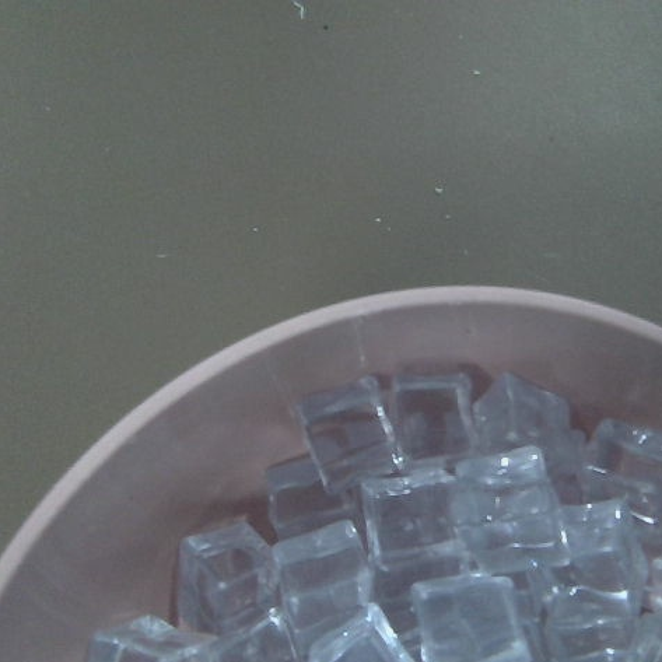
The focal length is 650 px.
1. Does the pink bowl near [179, 468] come after or before the image centre in a right-to-left scan?
after
2. To keep the part of the pink bowl near [179, 468] in the shot while discarding one half, left or right, which half goes?
right
